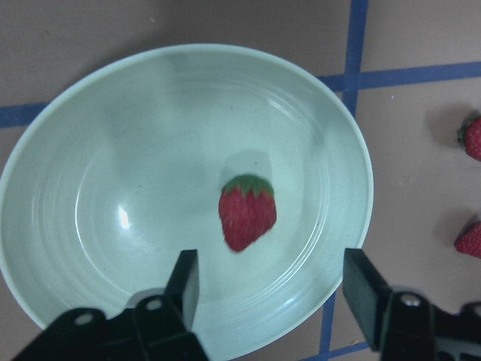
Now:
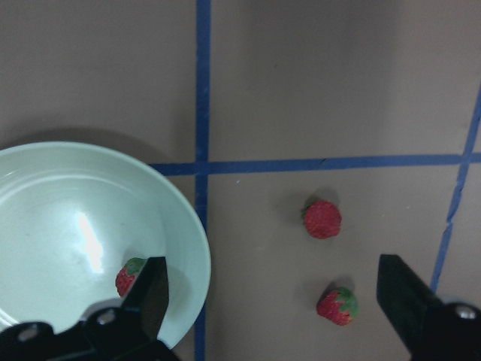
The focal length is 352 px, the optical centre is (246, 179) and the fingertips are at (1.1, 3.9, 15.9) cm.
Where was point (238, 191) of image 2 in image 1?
[392, 109]
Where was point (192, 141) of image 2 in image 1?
[343, 46]
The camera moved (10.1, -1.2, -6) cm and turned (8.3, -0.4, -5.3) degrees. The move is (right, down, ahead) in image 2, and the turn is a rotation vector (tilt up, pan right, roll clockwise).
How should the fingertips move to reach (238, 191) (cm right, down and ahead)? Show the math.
Same point in image 1: (392, 109)
Lens distortion: small
With the camera's turn undone = (392, 109) rotated by (-8.3, 0.4, 5.3) degrees = (396, 174)
Disparity in x = 396 - 238 = 158 px
Pixels from centre = 396 - 246 = 150 px
Depth = (focal length × move right - pixels from centre × move ahead) / disparity = (352 × 10.1 - 150 × (-6)) / 158 = (3555.2 - (-900)) / 158 = 4455.2 / 158 = 28.2 cm
Right of the camera = (x - centre x) × depth / focal length = (238 - 246) × 28.2 / 352 = -0.6 cm
Down from the camera = (y - centre y) × depth / focal length = (191 - 179) × 28.2 / 352 = 1.0 cm
From the fingertips = (right, down, depth) - fingertips = (-0.6, 1.0, 28.2) - (1.1, 3.9, 15.9) = (-1.7, -2.9, 12.3) cm
Would closing now pinch that exact spot? no
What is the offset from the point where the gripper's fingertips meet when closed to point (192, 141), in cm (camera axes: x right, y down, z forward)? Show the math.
Same point in image 1: (343, 46)
Lens distortion: small
With the camera's turn undone = (343, 46) rotated by (-8.3, 0.4, 5.3) degrees = (351, 110)
Disparity in x = 351 - 192 = 159 px
Pixels from centre = 351 - 246 = 105 px
Depth = (focal length × move right - pixels from centre × move ahead) / disparity = (352 × 10.1 - 105 × (-6)) / 159 = (3555.2 - (-630)) / 159 = 4185.2 / 159 = 26.3 cm
Right of the camera = (x - centre x) × depth / focal length = (192 - 246) × 26.3 / 352 = -4.0 cm
Down from the camera = (y - centre y) × depth / focal length = (141 - 179) × 26.3 / 352 = -2.8 cm
From the fingertips = (right, down, depth) - fingertips = (-4.0, -2.8, 26.3) - (1.1, 3.9, 15.9) = (-5.1, -6.7, 10.4) cm
Would closing now pinch that exact spot? no
